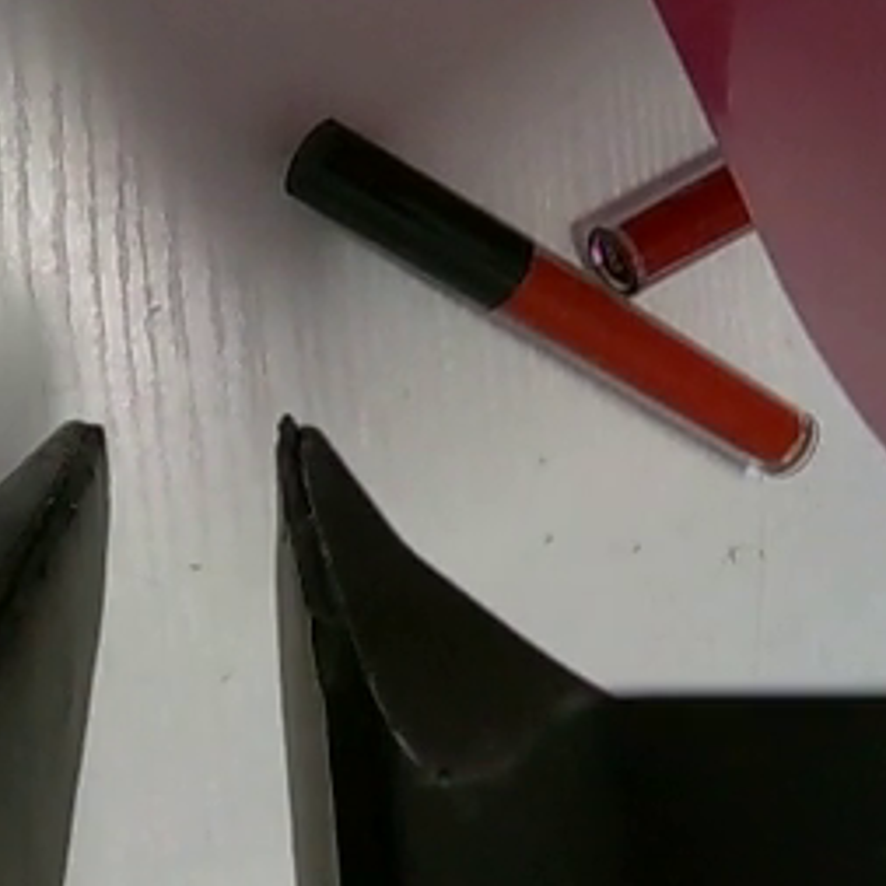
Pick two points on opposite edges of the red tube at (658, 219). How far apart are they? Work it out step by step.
Actual size ~ 1.5 cm
Edges: (642, 189), (684, 266)
Size in the image = sqrt((684 - 642)**2 + (266 - 189)**2) = 88 px
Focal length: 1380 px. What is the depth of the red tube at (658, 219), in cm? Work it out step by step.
Depth = focal length * actual size / size in the image = 1380 * 1.5 / 88 = 23.5 cm
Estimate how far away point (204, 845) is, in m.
0.22
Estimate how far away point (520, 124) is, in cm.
22.3
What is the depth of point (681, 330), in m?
0.24
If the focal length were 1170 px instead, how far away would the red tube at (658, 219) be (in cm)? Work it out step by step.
Depth = focal length * actual size / size in the image = 1170 * 1.5 / 88 = 19.9 cm
